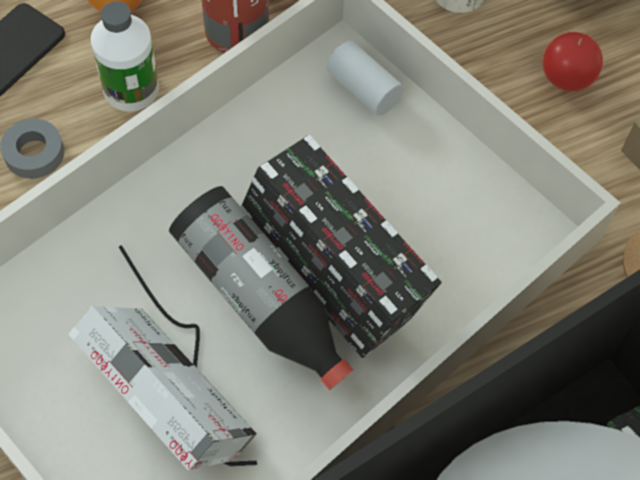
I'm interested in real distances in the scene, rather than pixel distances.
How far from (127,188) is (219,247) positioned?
0.694 ft

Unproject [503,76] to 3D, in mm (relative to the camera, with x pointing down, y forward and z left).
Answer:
(-185, 1303, -208)

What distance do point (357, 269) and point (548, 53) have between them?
1.286 feet

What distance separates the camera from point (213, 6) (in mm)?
1236

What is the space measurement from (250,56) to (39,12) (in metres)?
0.267

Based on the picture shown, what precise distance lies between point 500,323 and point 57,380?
43.7 centimetres

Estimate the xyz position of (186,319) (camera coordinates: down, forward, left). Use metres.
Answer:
(0.080, 1.151, 0.134)

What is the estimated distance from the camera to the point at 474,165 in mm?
1243

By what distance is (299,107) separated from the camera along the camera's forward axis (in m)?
1.272

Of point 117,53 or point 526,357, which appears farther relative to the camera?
point 117,53

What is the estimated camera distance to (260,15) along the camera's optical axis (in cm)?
126.0

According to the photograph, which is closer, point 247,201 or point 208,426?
point 208,426

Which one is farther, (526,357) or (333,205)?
(333,205)

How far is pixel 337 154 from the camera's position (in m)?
1.245

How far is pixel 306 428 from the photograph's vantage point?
1.101 metres

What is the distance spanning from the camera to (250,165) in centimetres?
123.6

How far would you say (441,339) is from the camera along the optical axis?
114.8cm
